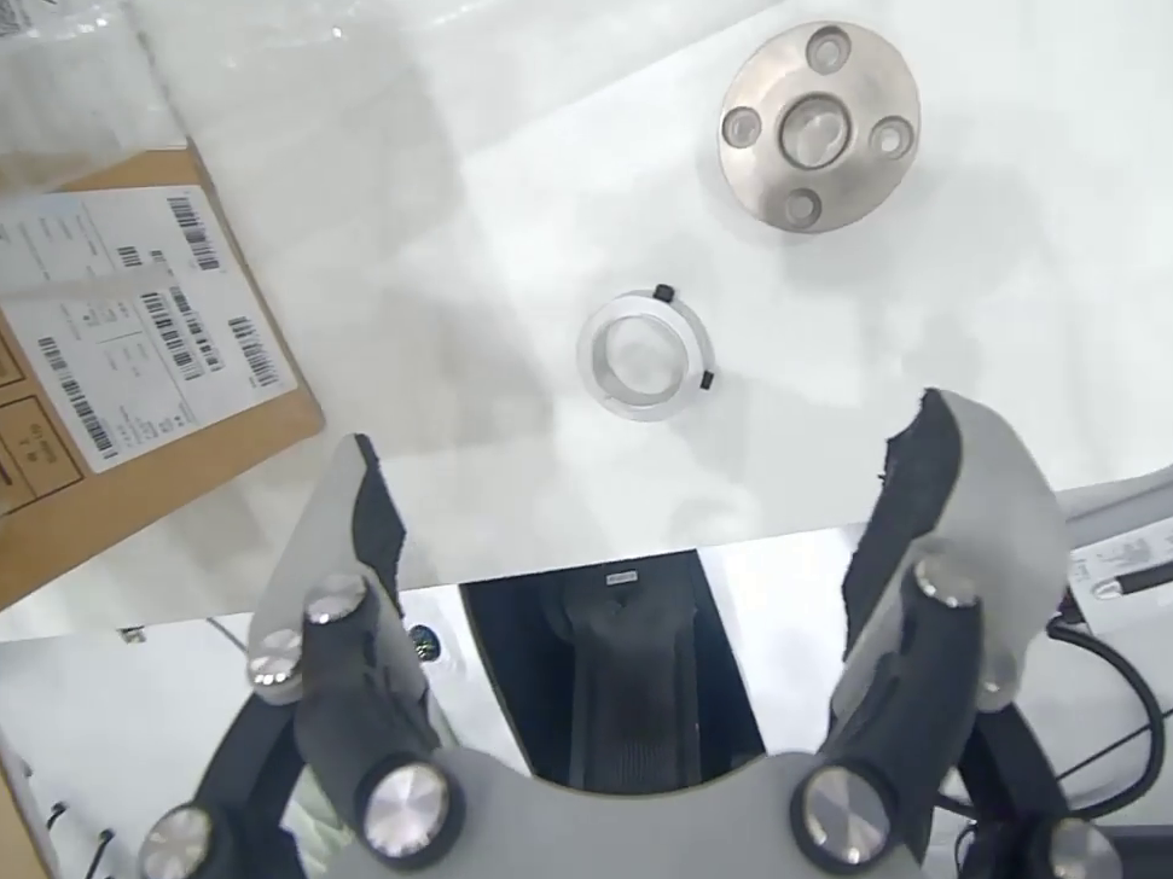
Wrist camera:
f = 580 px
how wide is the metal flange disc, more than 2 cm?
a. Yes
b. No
a.
